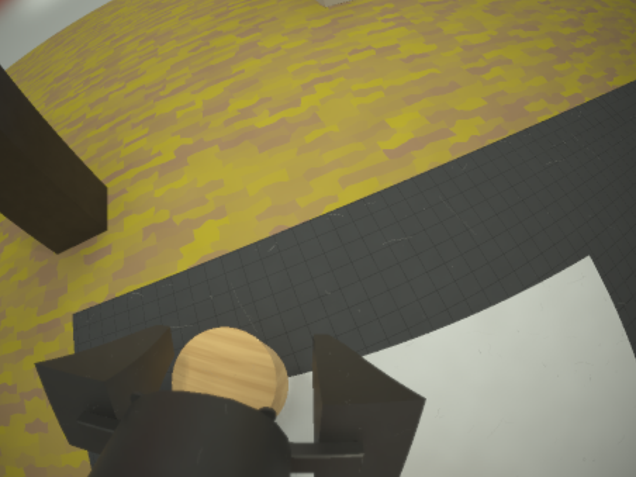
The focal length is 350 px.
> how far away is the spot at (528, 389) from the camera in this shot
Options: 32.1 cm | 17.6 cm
17.6 cm
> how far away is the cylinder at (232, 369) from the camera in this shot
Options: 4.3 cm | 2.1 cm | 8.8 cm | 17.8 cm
17.8 cm
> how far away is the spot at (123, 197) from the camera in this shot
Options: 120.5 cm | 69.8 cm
120.5 cm
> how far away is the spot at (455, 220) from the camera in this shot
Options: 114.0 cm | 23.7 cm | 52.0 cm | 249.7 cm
23.7 cm
